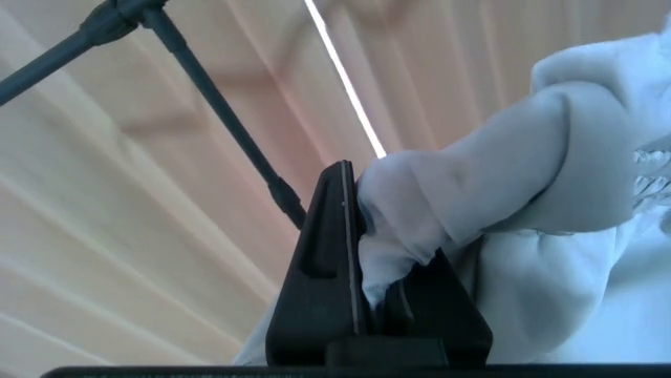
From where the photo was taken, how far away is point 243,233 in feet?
2.341

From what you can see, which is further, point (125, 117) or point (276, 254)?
point (276, 254)

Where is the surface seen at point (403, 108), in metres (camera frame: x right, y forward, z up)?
(0.124, 0.588, 0.137)

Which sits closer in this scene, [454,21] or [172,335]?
[454,21]

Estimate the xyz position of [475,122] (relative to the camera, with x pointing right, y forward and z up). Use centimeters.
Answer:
(26.7, 62.9, 12.2)

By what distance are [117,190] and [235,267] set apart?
28.5cm

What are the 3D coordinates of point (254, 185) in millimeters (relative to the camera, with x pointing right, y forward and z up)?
(-145, 642, 6)

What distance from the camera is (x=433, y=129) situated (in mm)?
623

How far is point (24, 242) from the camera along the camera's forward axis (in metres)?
0.663

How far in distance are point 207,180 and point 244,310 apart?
405mm

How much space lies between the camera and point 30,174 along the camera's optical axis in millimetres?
585

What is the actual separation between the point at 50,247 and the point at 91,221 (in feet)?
0.367

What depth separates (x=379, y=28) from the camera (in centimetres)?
50.7

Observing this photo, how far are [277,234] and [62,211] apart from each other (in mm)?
405

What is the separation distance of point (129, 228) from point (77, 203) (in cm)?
9.9

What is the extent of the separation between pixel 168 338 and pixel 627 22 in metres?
1.194

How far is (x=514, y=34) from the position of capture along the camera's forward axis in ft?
1.786

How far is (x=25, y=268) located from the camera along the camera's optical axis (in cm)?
70.1

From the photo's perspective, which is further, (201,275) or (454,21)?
(201,275)

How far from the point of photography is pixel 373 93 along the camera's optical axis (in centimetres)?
56.1

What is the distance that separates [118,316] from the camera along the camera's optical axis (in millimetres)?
824
